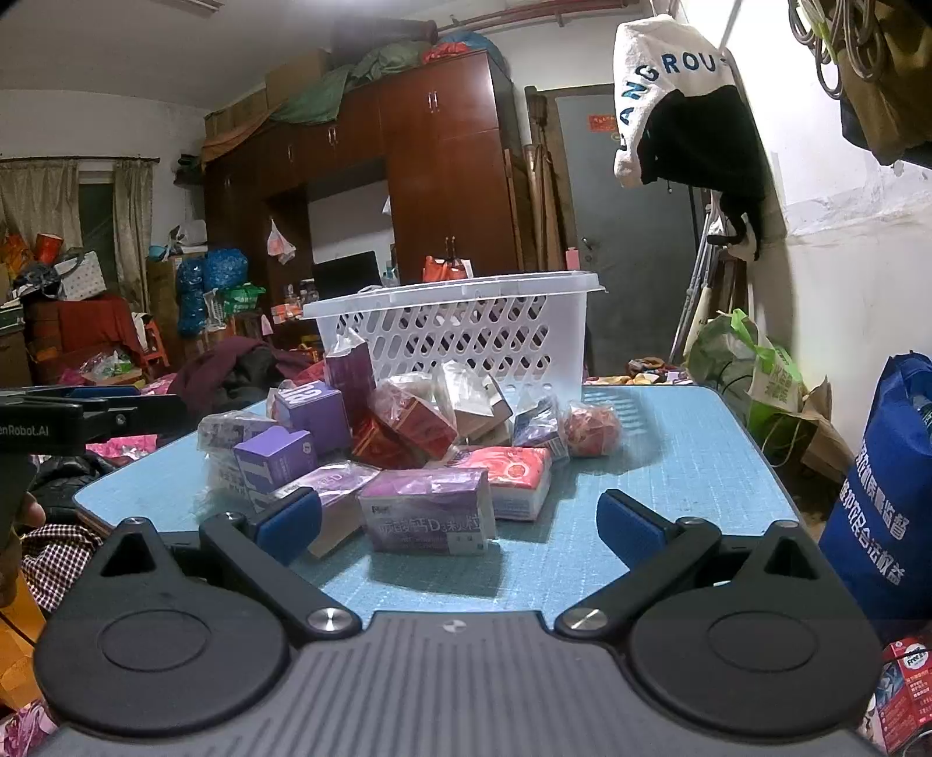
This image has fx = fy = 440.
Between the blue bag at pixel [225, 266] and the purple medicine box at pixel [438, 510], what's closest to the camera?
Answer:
the purple medicine box
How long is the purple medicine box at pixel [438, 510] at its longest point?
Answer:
66mm
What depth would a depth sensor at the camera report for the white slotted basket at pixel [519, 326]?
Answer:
361mm
